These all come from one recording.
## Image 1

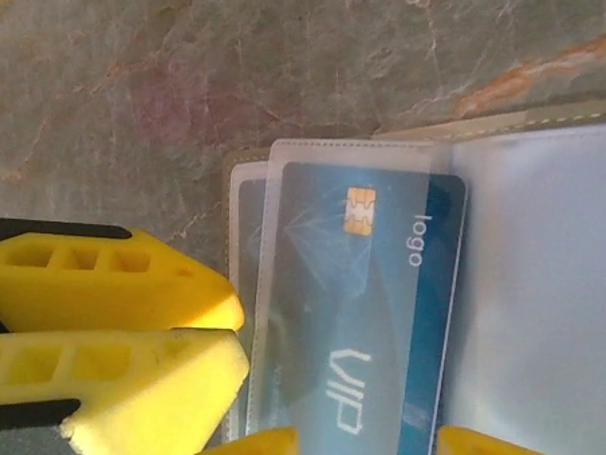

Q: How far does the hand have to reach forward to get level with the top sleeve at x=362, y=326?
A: 37mm
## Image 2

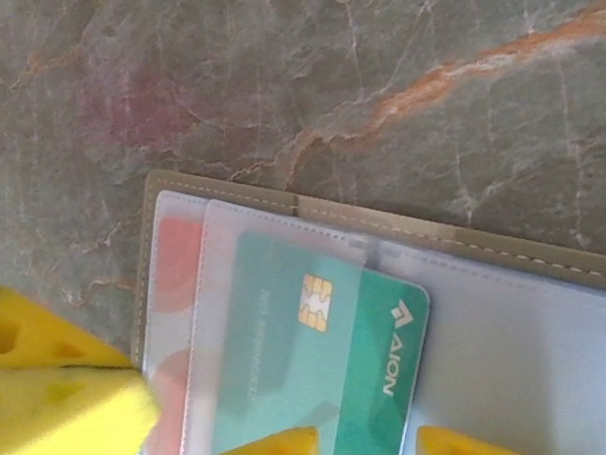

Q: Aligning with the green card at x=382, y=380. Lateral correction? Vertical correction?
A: 3mm right, 3mm up
